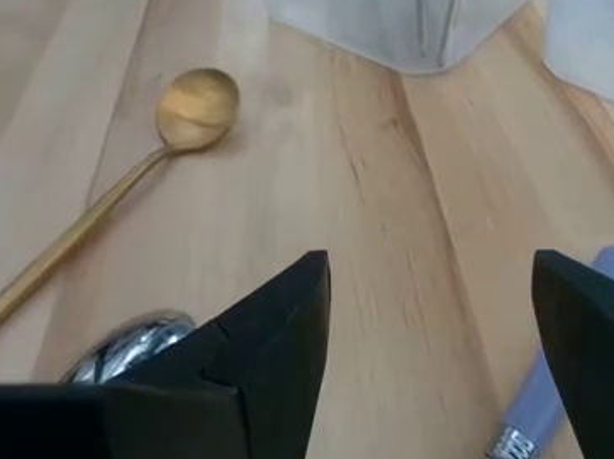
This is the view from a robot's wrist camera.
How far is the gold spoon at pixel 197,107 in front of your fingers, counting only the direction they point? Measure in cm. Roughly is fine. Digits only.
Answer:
13
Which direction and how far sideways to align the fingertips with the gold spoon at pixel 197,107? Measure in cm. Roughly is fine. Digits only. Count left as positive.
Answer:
+9
